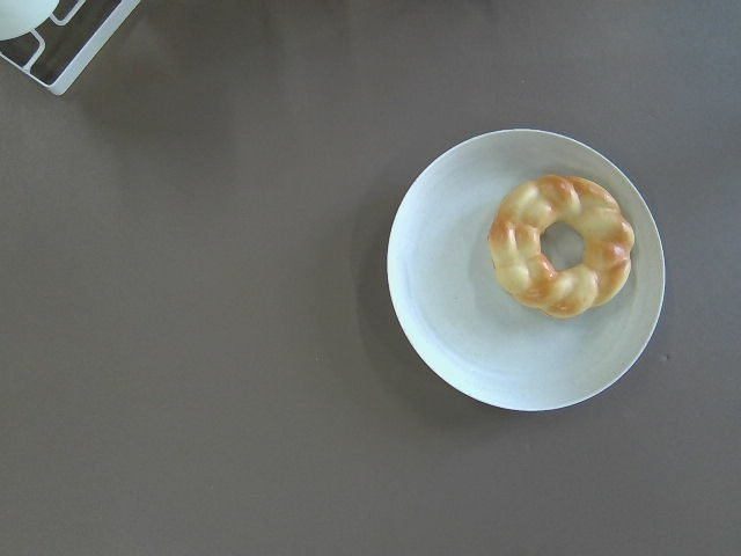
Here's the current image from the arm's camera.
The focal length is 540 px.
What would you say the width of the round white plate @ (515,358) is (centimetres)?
approx. 19.6 cm
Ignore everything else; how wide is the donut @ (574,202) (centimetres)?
approx. 9.9 cm
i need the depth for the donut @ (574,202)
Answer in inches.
approx. 14.9 in
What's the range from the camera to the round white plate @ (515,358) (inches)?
approx. 15.0 in
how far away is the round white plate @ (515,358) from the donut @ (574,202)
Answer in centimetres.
approx. 11.8 cm
